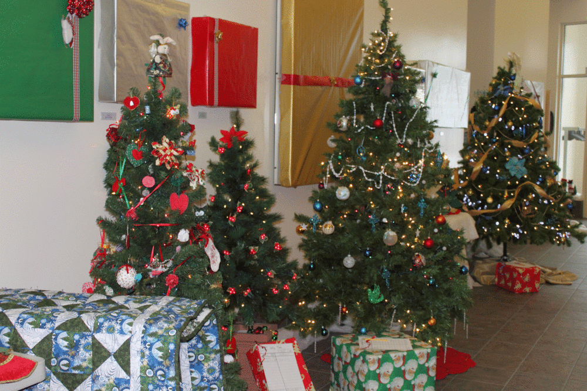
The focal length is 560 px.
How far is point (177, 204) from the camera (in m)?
2.438
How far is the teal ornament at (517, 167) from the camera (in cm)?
611.3
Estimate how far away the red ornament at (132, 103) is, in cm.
236.5
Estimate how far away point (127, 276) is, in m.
2.311
